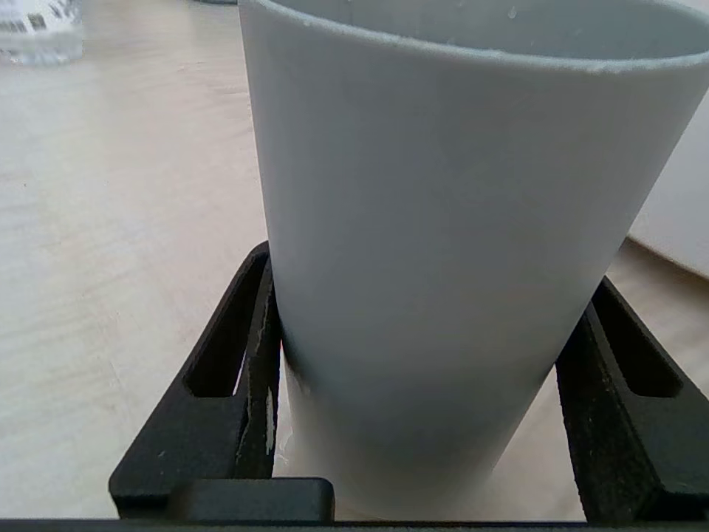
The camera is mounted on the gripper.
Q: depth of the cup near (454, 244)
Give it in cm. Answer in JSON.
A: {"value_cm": 6.8}
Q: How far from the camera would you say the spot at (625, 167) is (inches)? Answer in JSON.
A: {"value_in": 2.5}
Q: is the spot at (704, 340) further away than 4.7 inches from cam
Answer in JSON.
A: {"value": true}
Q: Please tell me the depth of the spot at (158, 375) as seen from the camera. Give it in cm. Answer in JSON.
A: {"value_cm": 17.2}
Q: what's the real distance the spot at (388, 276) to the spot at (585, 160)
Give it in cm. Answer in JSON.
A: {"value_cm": 3.2}
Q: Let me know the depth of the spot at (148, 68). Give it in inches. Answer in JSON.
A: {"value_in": 17.4}
